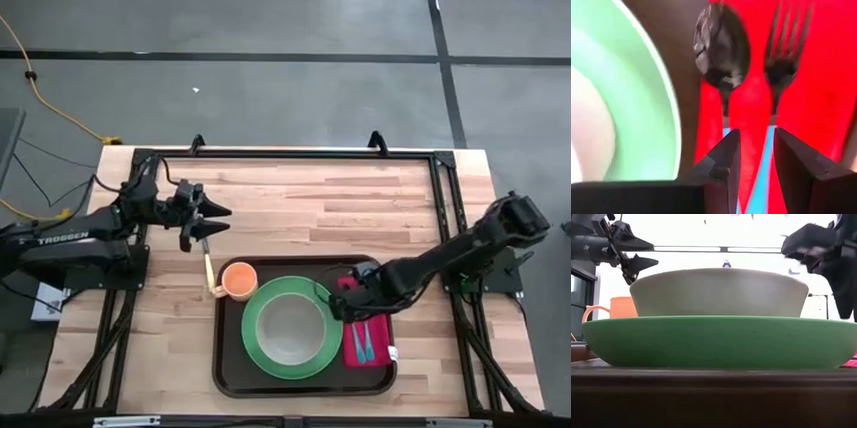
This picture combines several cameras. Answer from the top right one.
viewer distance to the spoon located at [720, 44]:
138mm.
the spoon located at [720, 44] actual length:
88mm.
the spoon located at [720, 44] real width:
40mm.
